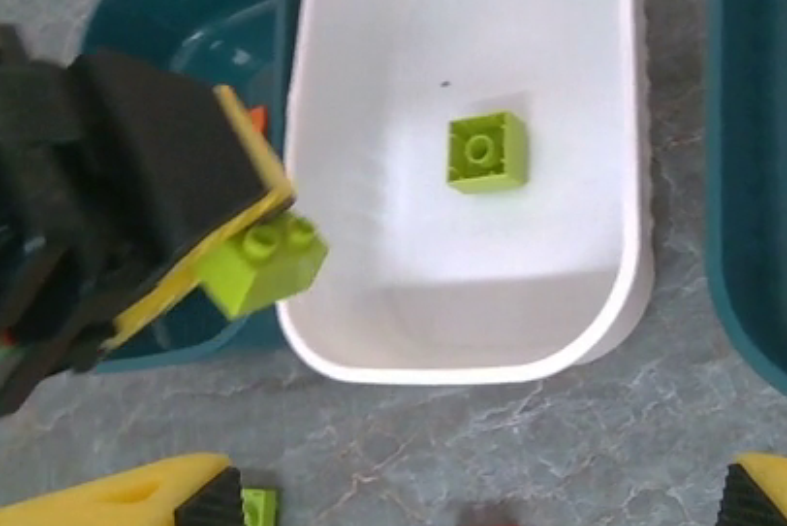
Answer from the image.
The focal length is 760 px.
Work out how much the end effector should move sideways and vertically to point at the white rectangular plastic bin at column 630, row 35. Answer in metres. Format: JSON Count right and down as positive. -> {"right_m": 0.057, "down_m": -0.005}
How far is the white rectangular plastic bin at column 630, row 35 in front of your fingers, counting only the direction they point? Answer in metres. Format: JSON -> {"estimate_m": 0.212}
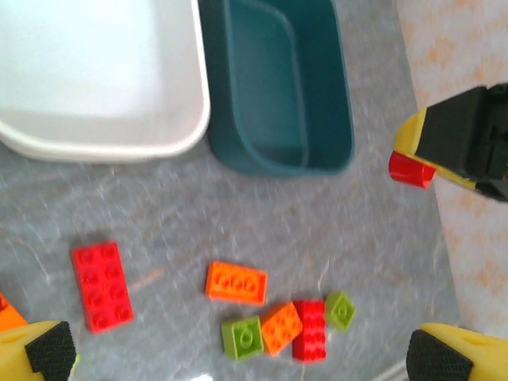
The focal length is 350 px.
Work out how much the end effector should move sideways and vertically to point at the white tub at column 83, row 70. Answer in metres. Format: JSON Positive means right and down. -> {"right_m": -0.134, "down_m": -0.052}
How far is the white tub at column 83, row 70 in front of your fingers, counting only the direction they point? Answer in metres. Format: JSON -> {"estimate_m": 0.241}
